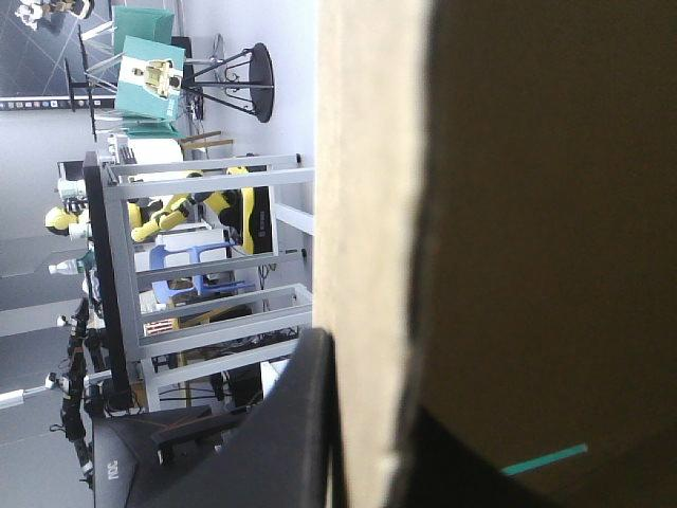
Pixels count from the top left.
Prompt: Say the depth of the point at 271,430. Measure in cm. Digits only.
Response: 8

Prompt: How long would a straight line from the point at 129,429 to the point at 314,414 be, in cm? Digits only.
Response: 174

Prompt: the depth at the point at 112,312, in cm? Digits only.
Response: 197

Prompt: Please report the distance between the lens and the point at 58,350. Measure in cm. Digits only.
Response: 511

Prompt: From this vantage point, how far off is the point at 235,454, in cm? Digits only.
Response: 7

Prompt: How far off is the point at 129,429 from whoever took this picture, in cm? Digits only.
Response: 160

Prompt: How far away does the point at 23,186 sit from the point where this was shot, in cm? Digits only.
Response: 527

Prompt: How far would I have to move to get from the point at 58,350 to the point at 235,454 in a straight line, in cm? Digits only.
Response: 581

